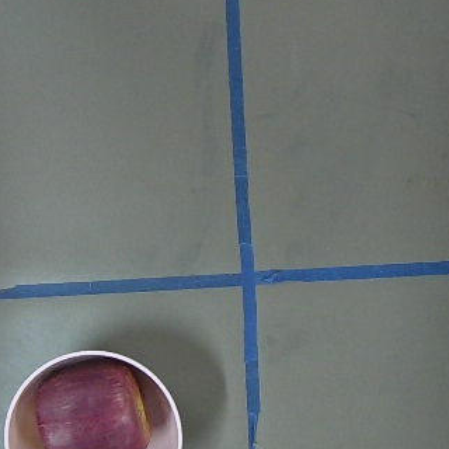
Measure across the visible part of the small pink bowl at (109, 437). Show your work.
Real size ≈ 12.1 cm
Endpoints: (4, 437), (181, 437)
Size in the image = 181 − 4 = 177 px
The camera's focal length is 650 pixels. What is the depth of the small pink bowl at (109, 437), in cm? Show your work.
Distance = focal length × real size / size in the image = 650 × 12.1 / 177 = 44.4 cm
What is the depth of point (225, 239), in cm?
48.4
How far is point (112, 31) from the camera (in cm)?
47.6
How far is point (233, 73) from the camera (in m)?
0.477
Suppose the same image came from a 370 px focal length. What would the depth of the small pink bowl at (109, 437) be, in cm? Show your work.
Distance = focal length × real size / size in the image = 370 × 12.1 / 177 = 25.3 cm
